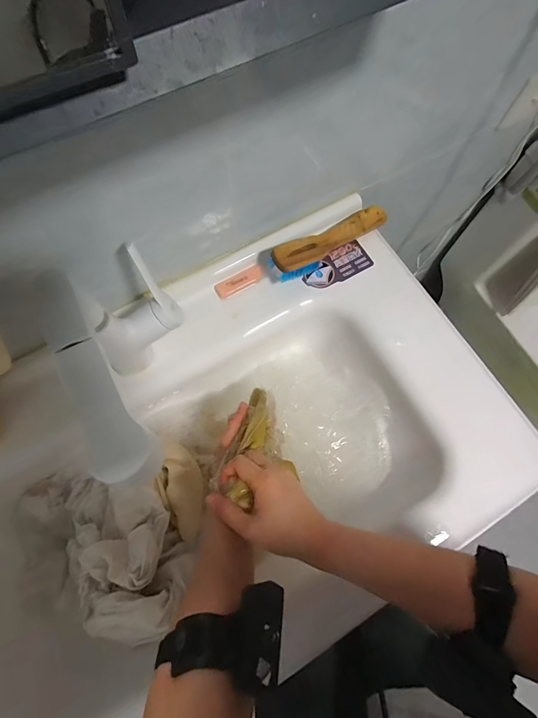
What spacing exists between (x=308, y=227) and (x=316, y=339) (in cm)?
18.0

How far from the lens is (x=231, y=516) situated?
0.35 metres

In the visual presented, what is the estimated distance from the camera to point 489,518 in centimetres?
46.5

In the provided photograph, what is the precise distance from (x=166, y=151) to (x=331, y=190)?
0.29 m

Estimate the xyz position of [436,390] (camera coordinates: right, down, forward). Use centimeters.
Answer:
(24.2, 4.6, 51.9)

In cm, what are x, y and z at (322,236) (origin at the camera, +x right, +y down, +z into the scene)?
(8.1, -18.4, 54.1)

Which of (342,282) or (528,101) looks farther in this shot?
(528,101)

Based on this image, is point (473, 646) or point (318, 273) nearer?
point (473, 646)

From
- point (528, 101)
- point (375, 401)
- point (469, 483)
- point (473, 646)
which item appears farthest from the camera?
point (528, 101)

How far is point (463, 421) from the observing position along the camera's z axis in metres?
0.51

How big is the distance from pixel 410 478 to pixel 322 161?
0.48m

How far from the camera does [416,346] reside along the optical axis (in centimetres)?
53.2

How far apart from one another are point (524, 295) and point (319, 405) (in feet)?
2.58

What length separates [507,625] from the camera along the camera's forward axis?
0.28 m

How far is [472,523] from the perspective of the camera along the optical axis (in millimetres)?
467

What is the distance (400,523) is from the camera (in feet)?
1.64

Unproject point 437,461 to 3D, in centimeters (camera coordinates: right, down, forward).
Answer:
(23.5, 14.2, 50.1)

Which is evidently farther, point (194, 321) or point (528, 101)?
point (528, 101)

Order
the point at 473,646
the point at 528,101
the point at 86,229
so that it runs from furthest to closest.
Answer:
the point at 528,101 > the point at 86,229 > the point at 473,646

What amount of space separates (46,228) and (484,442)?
0.58m

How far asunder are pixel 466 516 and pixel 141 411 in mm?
468

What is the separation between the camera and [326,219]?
1.920 ft

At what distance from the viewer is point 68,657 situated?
18.88 inches
